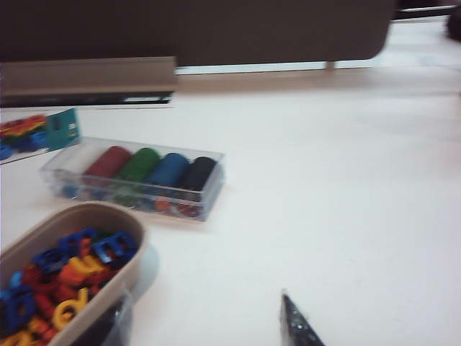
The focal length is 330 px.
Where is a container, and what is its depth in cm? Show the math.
Location: (63, 173)
Endpoints: (47, 163), (220, 188)
Apparent size = sqrt((220 - 47)^2 + (188 - 163)^2) = 175 px
True size: about 21.0 cm
Distance from the camera = focal length * true size / apparent size = 330 * 21.0 / 175 = 39.6 cm
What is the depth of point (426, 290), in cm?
28.7
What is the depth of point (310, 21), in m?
0.632
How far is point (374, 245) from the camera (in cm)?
32.9
